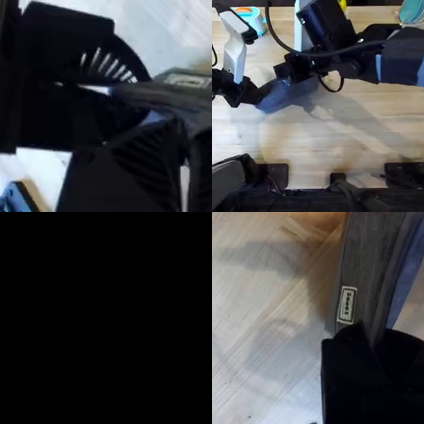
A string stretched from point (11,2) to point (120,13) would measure 18.7 cm.
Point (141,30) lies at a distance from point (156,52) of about 3.0 cm.
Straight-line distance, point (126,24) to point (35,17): 16.8 cm.
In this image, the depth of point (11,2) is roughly 23.0 cm.
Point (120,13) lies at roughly 40.2 cm from the camera.
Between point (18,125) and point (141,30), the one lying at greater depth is point (141,30).
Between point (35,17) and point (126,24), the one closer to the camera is point (35,17).
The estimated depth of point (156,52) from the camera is 37.0 cm.
